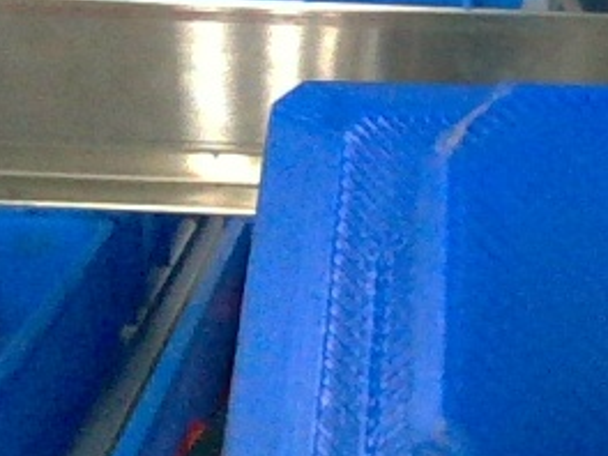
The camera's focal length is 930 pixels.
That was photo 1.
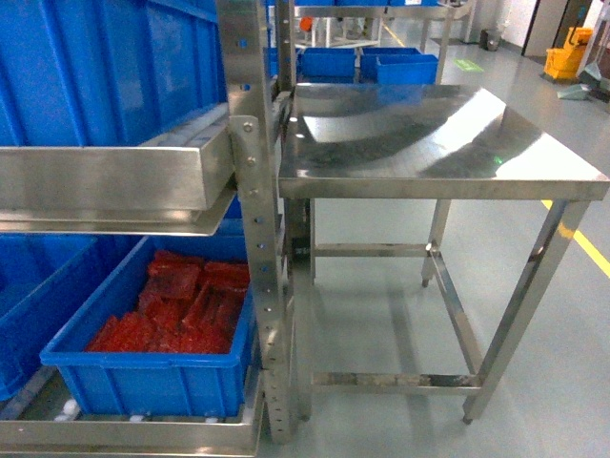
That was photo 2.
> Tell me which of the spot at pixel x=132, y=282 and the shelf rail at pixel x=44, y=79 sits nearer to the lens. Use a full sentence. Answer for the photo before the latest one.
Between the spot at pixel x=132, y=282 and the shelf rail at pixel x=44, y=79, the one closer to the camera is the shelf rail at pixel x=44, y=79.
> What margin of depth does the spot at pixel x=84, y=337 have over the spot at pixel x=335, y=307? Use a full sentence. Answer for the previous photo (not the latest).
Measured from the camera, the spot at pixel x=84, y=337 sits behind the spot at pixel x=335, y=307 by 94.4 cm.
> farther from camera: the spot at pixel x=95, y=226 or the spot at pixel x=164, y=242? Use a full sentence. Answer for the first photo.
Checking the spot at pixel x=95, y=226 against the spot at pixel x=164, y=242, the farther from the camera turns out to be the spot at pixel x=164, y=242.
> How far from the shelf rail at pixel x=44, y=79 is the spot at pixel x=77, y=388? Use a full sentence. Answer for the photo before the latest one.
The distance of the spot at pixel x=77, y=388 from the shelf rail at pixel x=44, y=79 is about 64.9 cm.
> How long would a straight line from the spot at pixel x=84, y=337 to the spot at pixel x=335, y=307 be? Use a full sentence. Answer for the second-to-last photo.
The vector from the spot at pixel x=84, y=337 to the spot at pixel x=335, y=307 has a length of 97.5 cm.
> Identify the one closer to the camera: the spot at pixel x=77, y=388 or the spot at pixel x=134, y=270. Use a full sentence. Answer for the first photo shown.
Between the spot at pixel x=77, y=388 and the spot at pixel x=134, y=270, the lens is nearest to the spot at pixel x=77, y=388.
